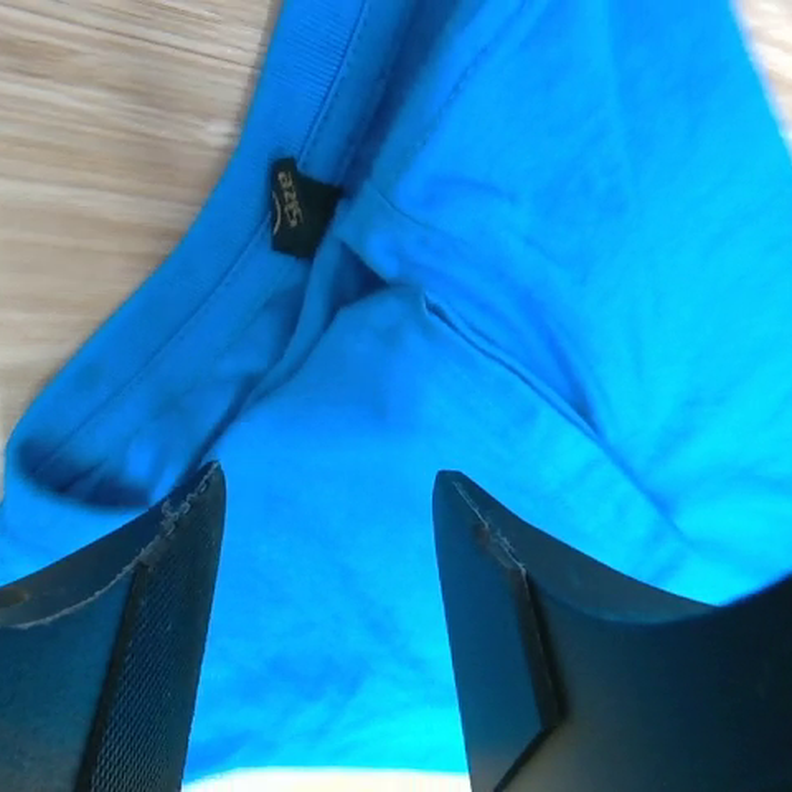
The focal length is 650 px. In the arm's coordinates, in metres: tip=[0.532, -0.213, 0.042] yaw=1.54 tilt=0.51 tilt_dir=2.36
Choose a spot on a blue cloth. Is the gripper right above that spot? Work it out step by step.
Blue cloth: at (568, 297)
Where the gripper would land: (310, 442)
Offset right in the picture ≈ 0.071 m
Offset up in the picture ≈ 0.029 m
Picture right, in the arm's axes = (cos(yaw), sin(yaw)) = (cos(1.54), sin(1.54)) = (0.031, 1.000)
Picture up, in the arm's axes = (-sin(yaw), cos(yaw)) = (-1.000, 0.031)
Move = offset right · picture right + offset up · picture up = 0.071 · (0.031, 1.000) + 0.029 · (-1.000, 0.031) = (-0.027, 0.072) m
Goal = tip + move = (0.532, -0.213) + (-0.027, 0.072) = (0.505, -0.141) m
Distance to move = √((-0.027)² + 0.072²) = 0.077 m
Lined up (within 0.02 m)? 0.077 ≥ 0.02, so no
